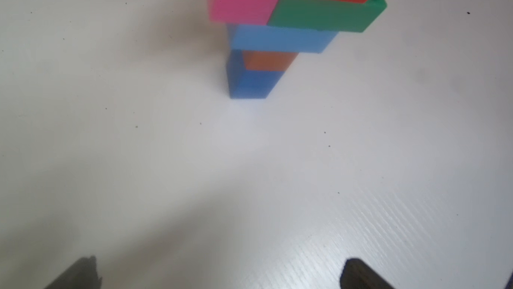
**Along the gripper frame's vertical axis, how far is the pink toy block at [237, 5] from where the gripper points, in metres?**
It's 0.08 m up.

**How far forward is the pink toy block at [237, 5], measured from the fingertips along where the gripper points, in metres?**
About 0.06 m along the axis.

